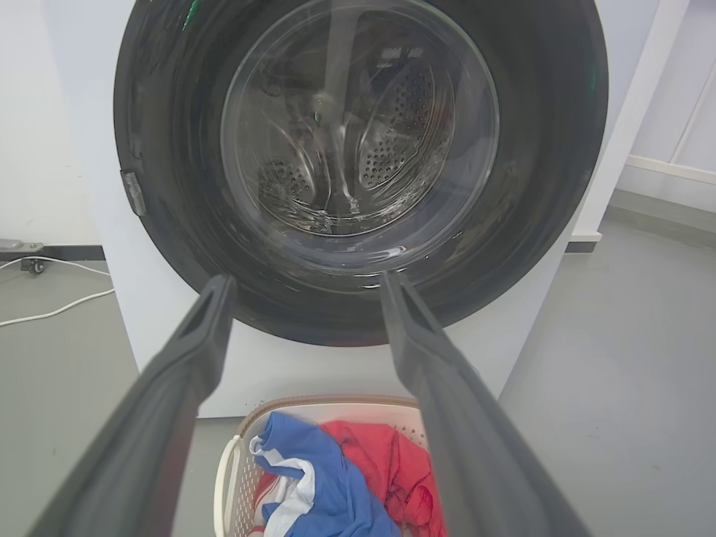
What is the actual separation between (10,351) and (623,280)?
5.387ft

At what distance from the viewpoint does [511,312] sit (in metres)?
0.574

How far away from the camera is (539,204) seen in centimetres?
42.1

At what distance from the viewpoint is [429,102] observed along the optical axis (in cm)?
41.9

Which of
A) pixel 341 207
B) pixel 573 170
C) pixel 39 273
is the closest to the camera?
pixel 573 170

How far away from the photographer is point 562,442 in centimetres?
68.1

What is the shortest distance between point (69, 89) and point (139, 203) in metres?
0.127

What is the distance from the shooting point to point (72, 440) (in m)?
0.574

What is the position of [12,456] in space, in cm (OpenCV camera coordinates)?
(-56.8, 31.2, 53.6)

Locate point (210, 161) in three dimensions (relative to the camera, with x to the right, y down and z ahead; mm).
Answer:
(-162, -117, 383)

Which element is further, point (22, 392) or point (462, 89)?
point (22, 392)

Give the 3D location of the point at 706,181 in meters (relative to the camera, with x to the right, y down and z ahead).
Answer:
(1.496, -0.374, 1.621)

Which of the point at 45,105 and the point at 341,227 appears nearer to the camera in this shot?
the point at 341,227

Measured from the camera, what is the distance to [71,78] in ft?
1.039

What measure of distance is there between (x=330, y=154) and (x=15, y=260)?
1.098 m

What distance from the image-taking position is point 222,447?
1.921 feet

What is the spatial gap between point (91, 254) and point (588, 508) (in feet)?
4.257

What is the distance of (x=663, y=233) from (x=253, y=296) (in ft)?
5.610

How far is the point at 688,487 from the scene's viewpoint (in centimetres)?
62.7

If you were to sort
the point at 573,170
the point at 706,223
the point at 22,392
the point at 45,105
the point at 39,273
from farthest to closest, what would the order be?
1. the point at 706,223
2. the point at 39,273
3. the point at 45,105
4. the point at 22,392
5. the point at 573,170

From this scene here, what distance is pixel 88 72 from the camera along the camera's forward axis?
0.316 meters

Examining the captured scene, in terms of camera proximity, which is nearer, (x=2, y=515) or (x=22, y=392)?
(x=2, y=515)

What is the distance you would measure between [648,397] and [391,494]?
0.634 metres
